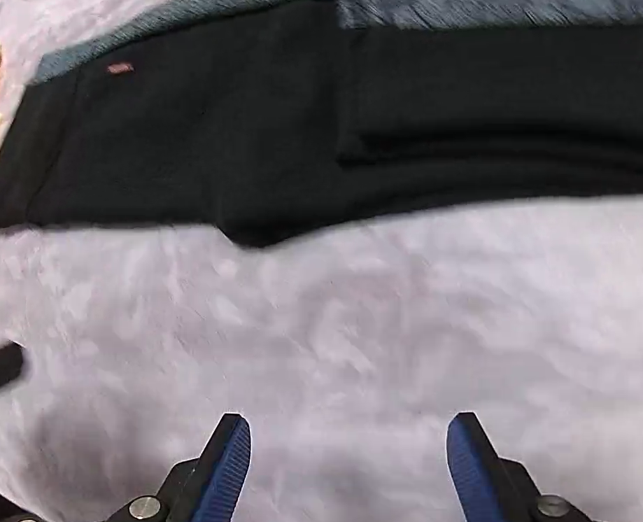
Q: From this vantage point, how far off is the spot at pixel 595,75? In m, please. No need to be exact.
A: 0.18
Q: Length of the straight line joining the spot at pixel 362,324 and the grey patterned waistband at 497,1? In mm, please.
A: 204
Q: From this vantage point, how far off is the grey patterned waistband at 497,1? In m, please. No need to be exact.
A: 0.21
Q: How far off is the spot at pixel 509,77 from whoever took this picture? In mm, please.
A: 189
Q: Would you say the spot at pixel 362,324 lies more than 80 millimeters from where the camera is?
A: yes
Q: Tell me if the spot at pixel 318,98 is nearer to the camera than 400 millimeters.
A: yes
